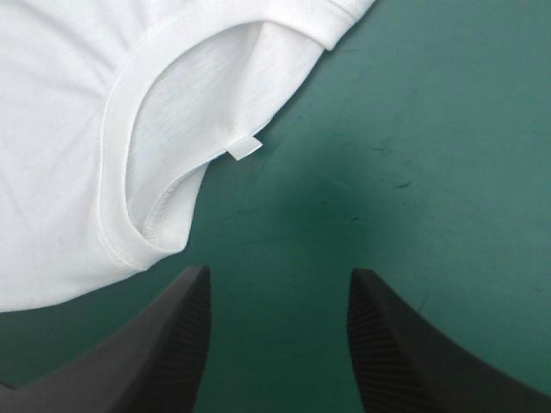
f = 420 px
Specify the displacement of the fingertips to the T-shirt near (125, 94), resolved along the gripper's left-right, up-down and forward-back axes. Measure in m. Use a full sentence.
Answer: The three-part move needed to put the fingertips on the T-shirt near (125, 94) is 0.088 m to the left, 0.036 m up and 0.145 m forward.
